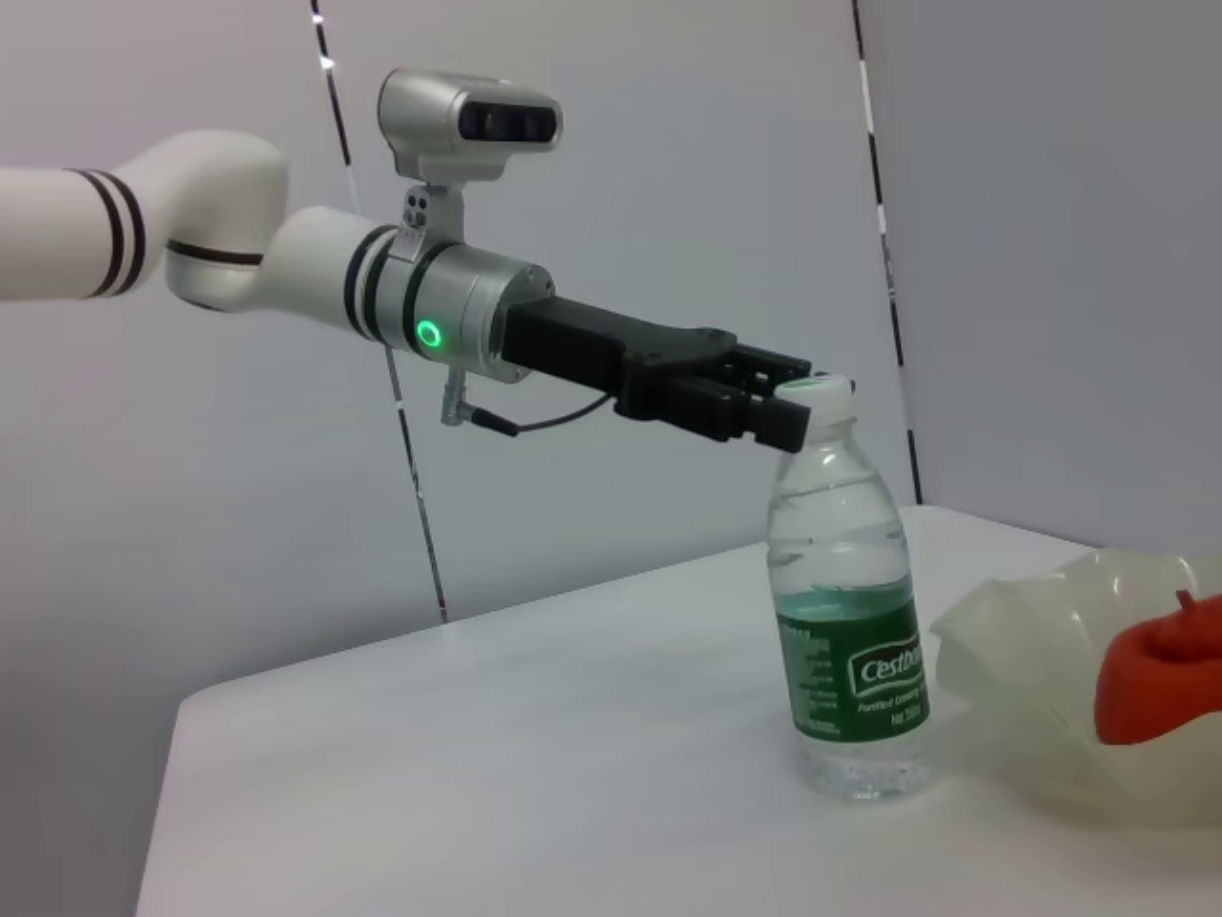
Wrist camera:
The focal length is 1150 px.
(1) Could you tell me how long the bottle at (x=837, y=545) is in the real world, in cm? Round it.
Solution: 18
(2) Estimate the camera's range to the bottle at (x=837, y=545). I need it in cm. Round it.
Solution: 48
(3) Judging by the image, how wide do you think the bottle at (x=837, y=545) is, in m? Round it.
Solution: 0.06
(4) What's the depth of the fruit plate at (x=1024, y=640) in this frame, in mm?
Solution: 554
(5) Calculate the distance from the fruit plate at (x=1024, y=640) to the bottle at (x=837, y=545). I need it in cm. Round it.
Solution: 13
